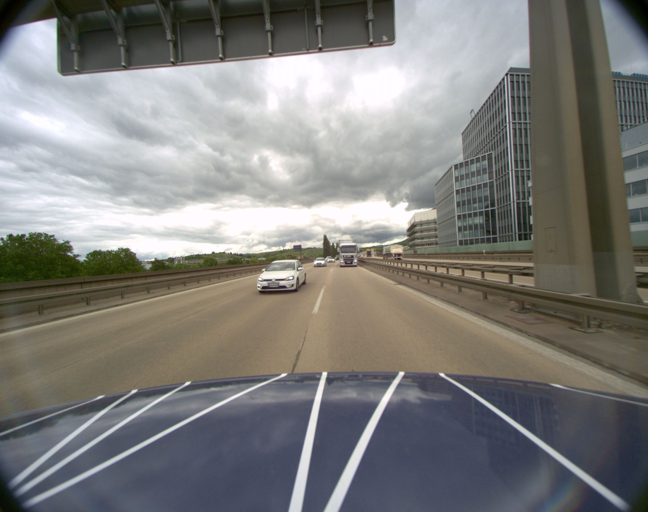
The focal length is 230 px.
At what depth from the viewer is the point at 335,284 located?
516 inches

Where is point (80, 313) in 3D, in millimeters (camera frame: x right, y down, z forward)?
(-8170, 1844, 7582)

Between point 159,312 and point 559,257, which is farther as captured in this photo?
point 159,312

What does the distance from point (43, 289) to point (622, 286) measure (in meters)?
15.3

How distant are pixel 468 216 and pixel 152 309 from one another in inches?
3378

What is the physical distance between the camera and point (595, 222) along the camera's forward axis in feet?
14.2

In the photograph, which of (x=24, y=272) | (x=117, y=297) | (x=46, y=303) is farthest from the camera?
(x=24, y=272)

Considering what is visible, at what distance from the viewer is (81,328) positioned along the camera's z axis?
6.09 meters

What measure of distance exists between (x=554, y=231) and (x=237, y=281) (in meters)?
17.2

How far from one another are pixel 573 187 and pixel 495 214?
8077 centimetres

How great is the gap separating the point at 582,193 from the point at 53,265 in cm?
8952

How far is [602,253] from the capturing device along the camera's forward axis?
4240mm

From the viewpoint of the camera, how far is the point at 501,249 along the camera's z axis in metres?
27.4

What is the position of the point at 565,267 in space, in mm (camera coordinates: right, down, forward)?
(4540, 174, 4296)

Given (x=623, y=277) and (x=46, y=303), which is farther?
(x=46, y=303)

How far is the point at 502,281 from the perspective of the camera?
32.4 ft

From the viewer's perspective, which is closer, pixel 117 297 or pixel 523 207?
pixel 117 297

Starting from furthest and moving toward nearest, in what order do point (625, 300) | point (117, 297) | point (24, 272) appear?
point (24, 272)
point (117, 297)
point (625, 300)

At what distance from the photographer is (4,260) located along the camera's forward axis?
173 feet

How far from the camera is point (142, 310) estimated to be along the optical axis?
26.9 ft

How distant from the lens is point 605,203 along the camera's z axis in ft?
13.7

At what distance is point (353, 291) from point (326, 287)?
2.32 metres

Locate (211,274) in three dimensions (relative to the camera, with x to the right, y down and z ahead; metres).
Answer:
(-7.90, 1.10, 15.73)
